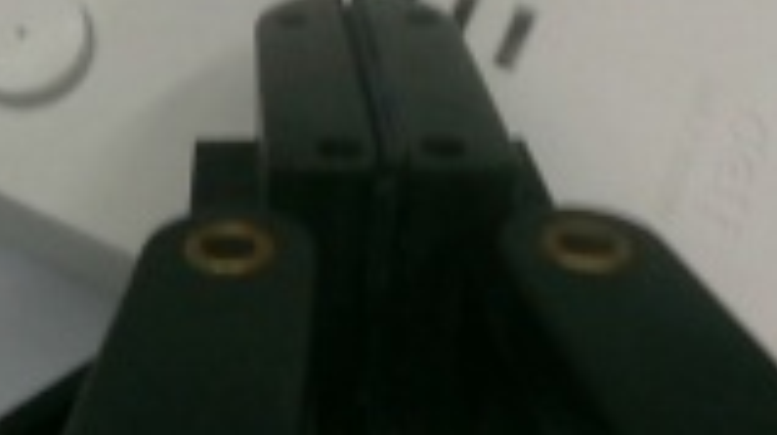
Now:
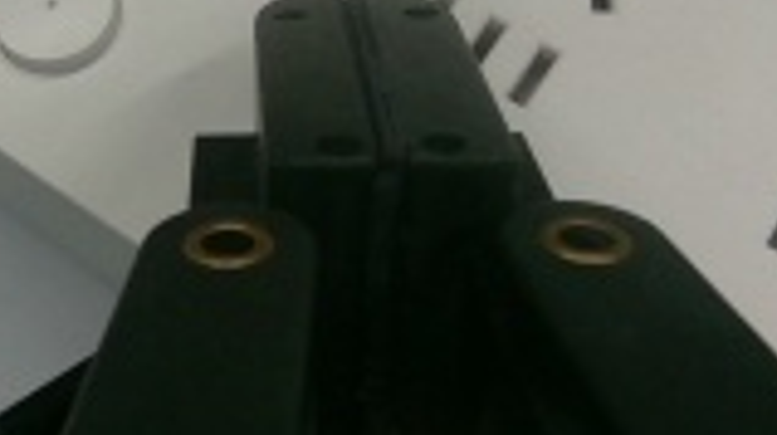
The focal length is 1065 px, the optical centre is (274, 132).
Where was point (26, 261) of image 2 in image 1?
out of view
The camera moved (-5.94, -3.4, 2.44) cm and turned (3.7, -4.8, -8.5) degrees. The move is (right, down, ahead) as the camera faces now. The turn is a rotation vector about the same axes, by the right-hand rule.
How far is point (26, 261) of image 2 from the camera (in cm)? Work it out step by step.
Match in image 1: out of view, so can't triangulate
Depth ≈ 14.2 cm
